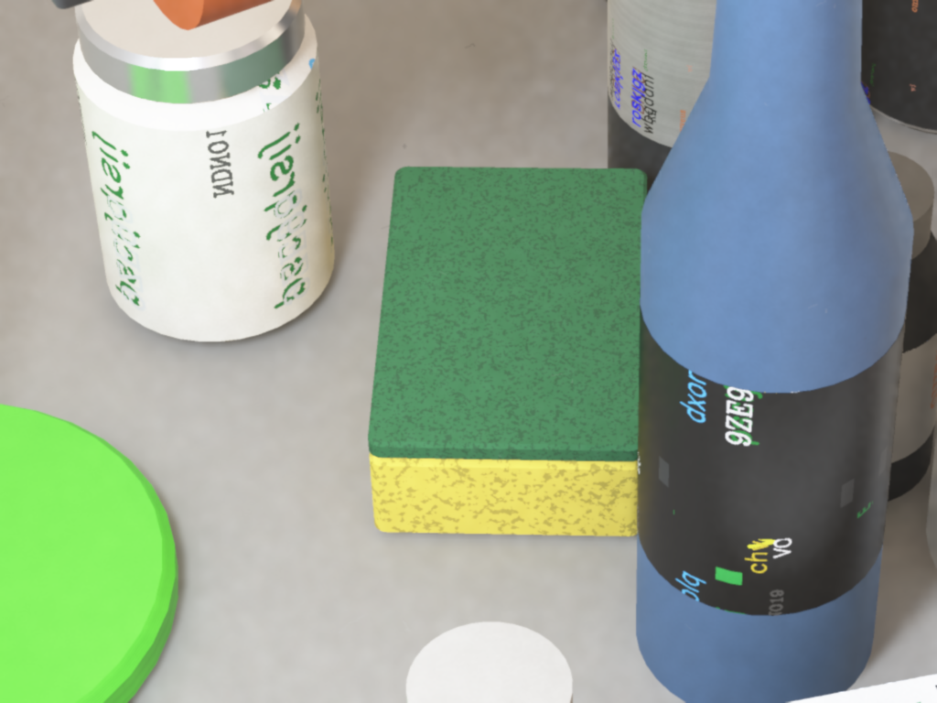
the jar at pixel [206, 165] camera distance	792 mm.
Distance (the jar at pixel [206, 165], the sponge at pixel [509, 352])	93 mm.
the sponge at pixel [509, 352] or pixel [863, 140] farther away	The sponge at pixel [509, 352].
